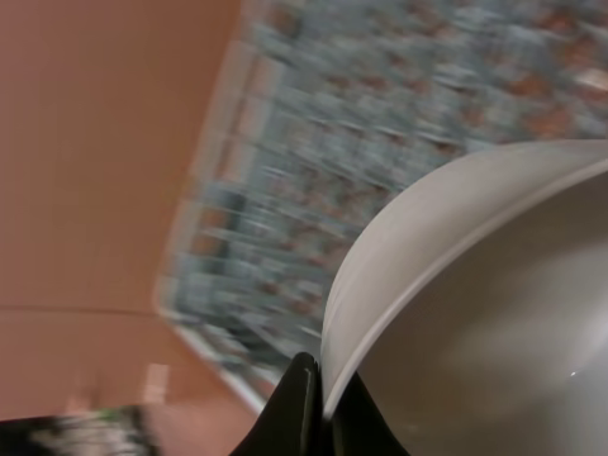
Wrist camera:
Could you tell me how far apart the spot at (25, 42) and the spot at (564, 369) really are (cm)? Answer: About 57.3 centimeters.
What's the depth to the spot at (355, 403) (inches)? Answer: 2.7 inches, roughly.
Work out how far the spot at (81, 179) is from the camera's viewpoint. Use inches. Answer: Estimated at 20.7 inches.
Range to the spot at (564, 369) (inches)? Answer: Maybe 5.3 inches.
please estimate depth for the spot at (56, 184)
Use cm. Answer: About 51.0 centimeters.
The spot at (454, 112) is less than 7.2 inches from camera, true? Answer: Nope
